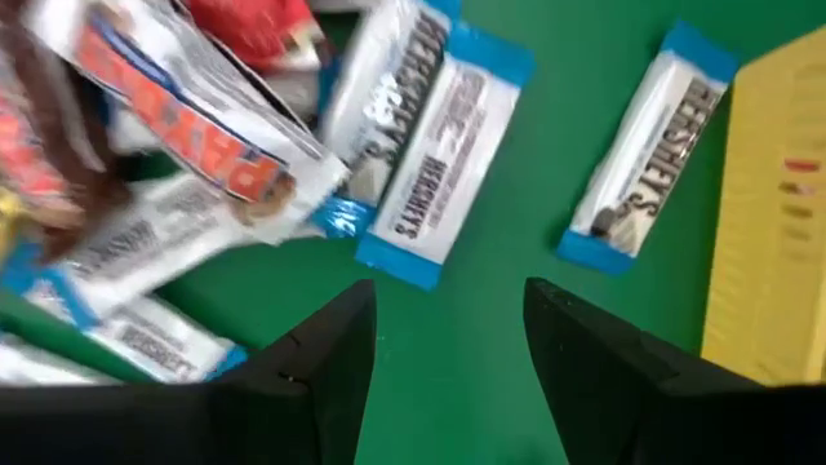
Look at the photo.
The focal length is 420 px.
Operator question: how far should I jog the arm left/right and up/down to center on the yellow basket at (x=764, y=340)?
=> 4.3 inches to the right, 1.1 inches down
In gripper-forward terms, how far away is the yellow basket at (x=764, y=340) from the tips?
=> 0.9 inches
